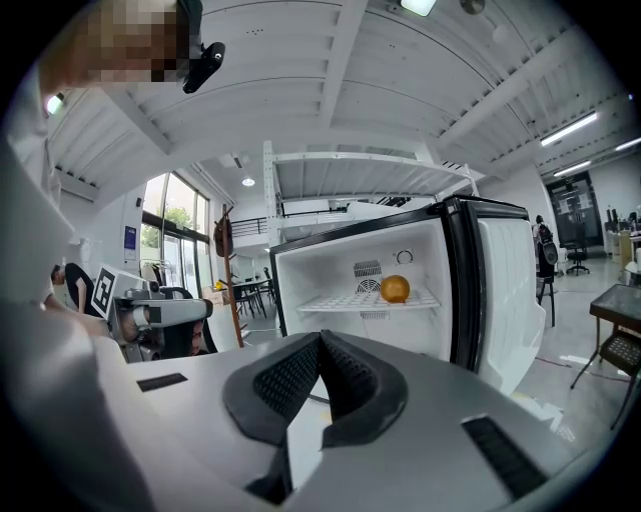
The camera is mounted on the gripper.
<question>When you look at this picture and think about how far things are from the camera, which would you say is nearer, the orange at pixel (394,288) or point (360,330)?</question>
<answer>Of the orange at pixel (394,288) and point (360,330), the camera is closer to the orange at pixel (394,288).</answer>
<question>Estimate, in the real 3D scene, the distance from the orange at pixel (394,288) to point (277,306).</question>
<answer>Straight-line distance, the orange at pixel (394,288) to point (277,306): 296 mm.</answer>
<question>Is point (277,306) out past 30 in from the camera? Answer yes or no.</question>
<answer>No.</answer>
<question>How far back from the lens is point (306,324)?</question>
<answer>Measured from the camera, point (306,324) is 435 mm away.</answer>
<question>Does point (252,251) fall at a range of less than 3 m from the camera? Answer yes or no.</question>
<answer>No.</answer>
